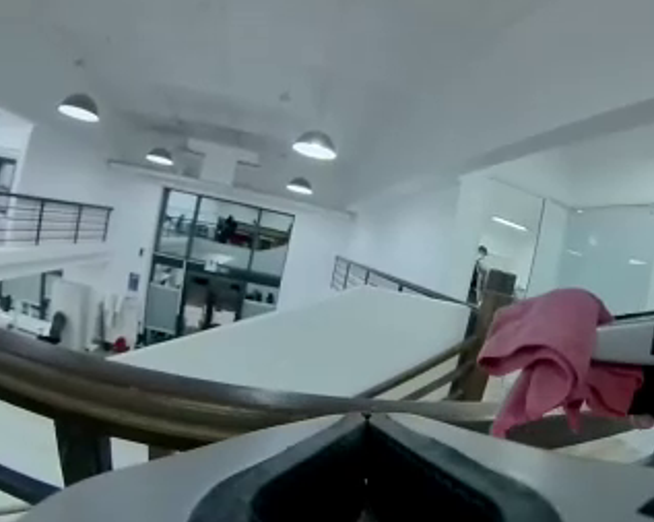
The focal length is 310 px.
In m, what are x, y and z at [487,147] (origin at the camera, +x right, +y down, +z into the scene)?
(1.353, -0.988, 2.375)

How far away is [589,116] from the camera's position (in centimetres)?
133.0

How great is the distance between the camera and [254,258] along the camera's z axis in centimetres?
938.1

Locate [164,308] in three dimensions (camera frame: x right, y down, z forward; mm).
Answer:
(-4940, 1403, 9051)

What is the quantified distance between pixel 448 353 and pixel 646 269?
8.895 feet

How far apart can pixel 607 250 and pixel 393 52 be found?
379.3cm

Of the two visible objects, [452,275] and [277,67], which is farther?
[277,67]

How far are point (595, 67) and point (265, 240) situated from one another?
8799 millimetres

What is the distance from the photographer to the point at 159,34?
13.115ft

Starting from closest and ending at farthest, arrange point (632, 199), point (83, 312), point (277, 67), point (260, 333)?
point (260, 333) → point (632, 199) → point (277, 67) → point (83, 312)

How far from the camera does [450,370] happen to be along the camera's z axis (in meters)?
2.174

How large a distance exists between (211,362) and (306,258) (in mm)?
7210

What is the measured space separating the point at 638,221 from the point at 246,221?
899.7 cm

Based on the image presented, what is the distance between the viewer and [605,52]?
120.3 centimetres

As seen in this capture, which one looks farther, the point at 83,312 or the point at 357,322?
the point at 83,312

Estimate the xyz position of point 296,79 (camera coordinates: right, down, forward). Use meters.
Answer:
(-0.566, -2.990, 4.796)

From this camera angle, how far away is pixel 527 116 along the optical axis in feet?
6.214

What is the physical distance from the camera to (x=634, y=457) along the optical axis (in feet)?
6.115

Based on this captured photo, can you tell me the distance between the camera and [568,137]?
1614 millimetres

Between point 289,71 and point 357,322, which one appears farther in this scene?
point 289,71

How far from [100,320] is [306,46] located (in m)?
9.111

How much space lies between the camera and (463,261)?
10.992ft

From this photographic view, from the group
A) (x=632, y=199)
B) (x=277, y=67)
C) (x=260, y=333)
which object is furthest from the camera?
(x=277, y=67)
